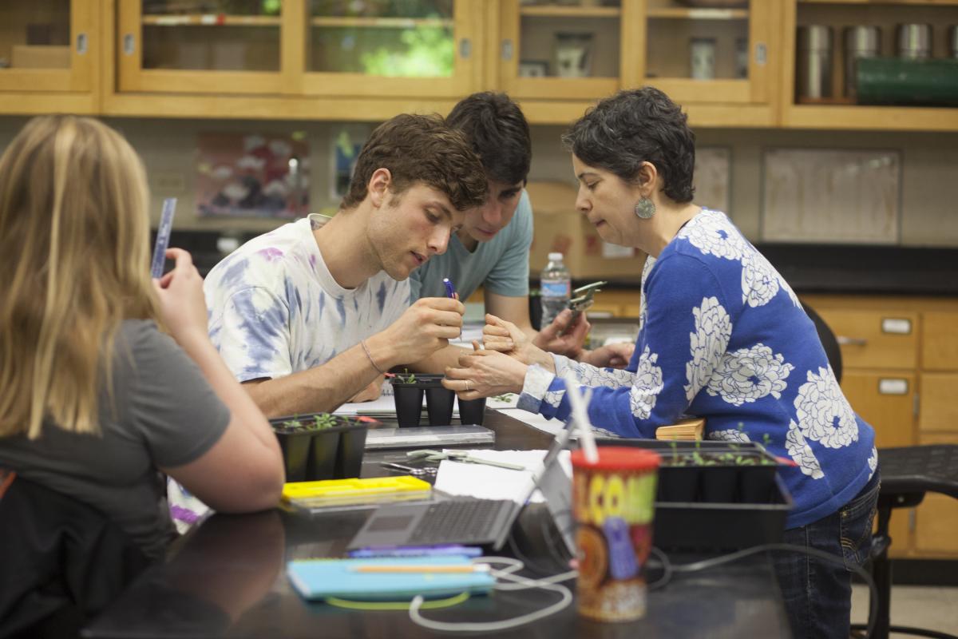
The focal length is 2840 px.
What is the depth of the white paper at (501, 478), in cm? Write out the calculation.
Endpoints: (435, 476), (571, 476)
Physical span ≈ 18.3 cm
Span in pixels = 571 - 435 = 136 px
Distance = focal length × physical span / span in pixels = 2840 × 18.3 / 136 = 382.1 cm
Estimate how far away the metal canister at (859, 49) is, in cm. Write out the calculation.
Endpoints: (854, 25), (854, 97)
Physical span ≈ 16.9 cm
Span in pixels = 97 - 25 = 72 px
Distance = focal length × physical span / span in pixels = 2840 × 16.9 / 72 = 666.6 cm
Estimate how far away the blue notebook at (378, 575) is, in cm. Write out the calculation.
Endpoints: (287, 578), (496, 578)
Physical span ≈ 25.2 cm
Span in pixels = 496 - 287 = 209 px
Distance = focal length × physical span / span in pixels = 2840 × 25.2 / 209 = 342.4 cm
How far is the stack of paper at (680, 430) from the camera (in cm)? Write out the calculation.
Endpoints: (656, 429), (704, 429)
Physical span ≈ 6.7 cm
Span in pixels = 704 - 656 = 48 px
Distance = focal length × physical span / span in pixels = 2840 × 6.7 / 48 = 396.4 cm
